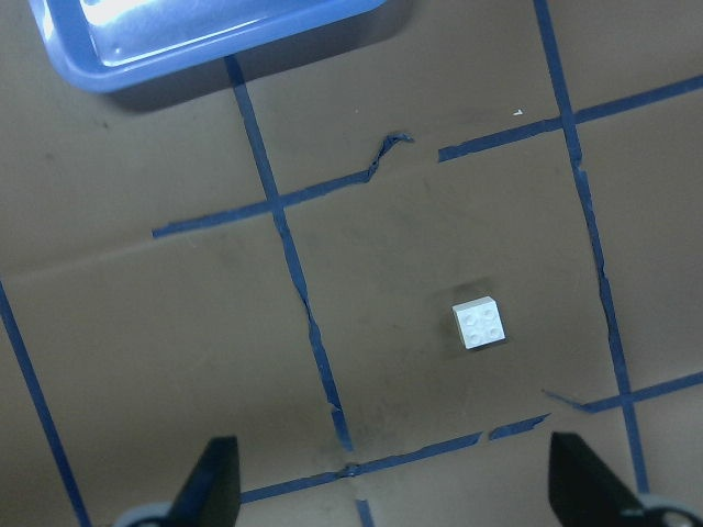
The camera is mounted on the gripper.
| the blue tray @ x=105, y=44 lateral position vs fingertips | Left: 20.4 cm. |
| the blue tray along-axis offset from the fingertips | 25.5 cm. |
| Up/down (gripper camera) from the gripper's centerline to the blue tray | Up. |
